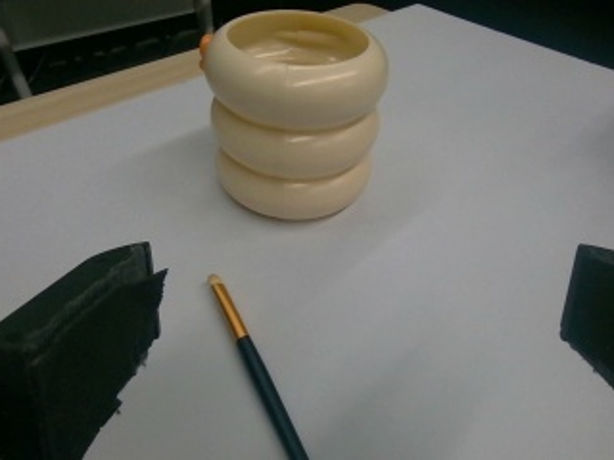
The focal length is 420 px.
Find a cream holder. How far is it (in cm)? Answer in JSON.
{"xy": [311, 148], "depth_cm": 22.6}
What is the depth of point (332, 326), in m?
0.218
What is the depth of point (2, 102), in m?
1.531
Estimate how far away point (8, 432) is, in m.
0.056
